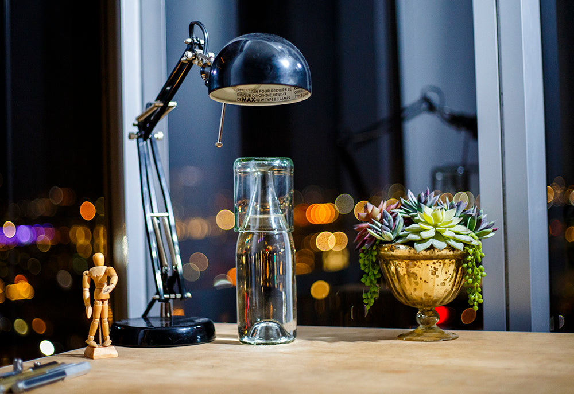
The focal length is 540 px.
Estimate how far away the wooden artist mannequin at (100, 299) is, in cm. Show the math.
Edge pixels: (100, 252), (100, 359)
Physical size ≈ 19.8 cm
Apparent size = 359 − 252 = 107 px
Distance from the camera = focal length × physical size ÷ apparent size = 540 × 19.8 ÷ 107 = 99.9 cm
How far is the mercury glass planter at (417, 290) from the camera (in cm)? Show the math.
Edge pixels: (411, 246), (411, 341)
Physical size ≈ 18.9 cm
Apparent size = 341 − 246 = 95 px
Distance from the camera = focal length × physical size ÷ apparent size = 540 × 18.9 ÷ 95 = 107.4 cm
